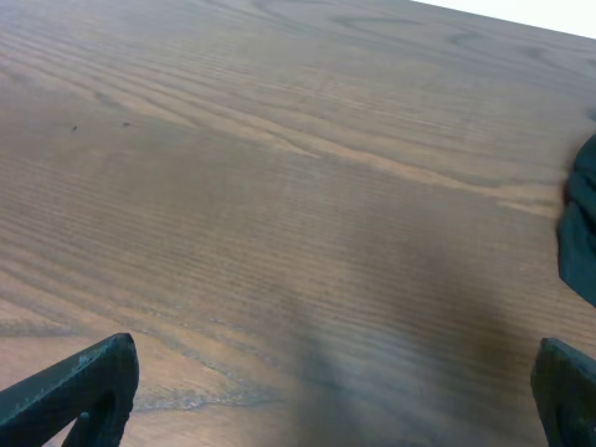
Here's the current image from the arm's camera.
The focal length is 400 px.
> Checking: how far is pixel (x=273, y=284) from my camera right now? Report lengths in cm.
Depth: 24.7 cm.
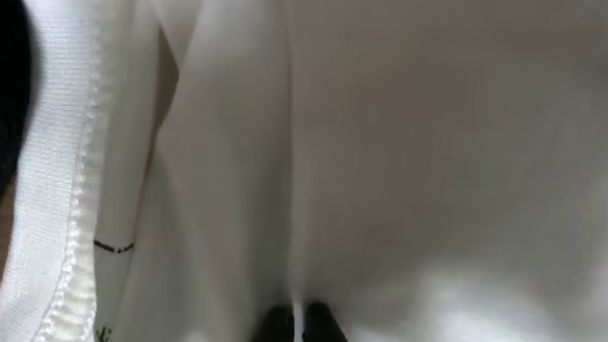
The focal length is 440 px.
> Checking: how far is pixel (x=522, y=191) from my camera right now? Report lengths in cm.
Depth: 8.7 cm.
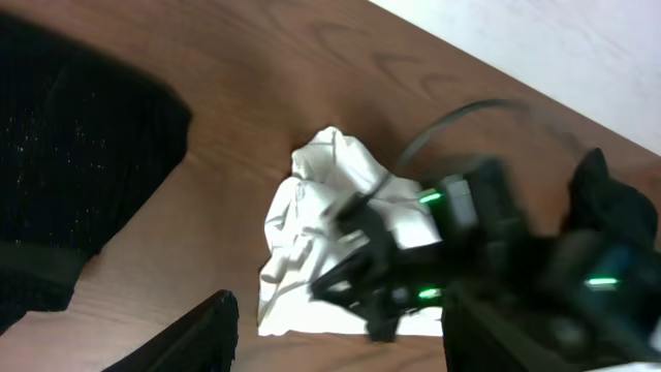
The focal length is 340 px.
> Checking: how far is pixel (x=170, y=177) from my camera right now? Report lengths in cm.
Depth: 38.0 cm.
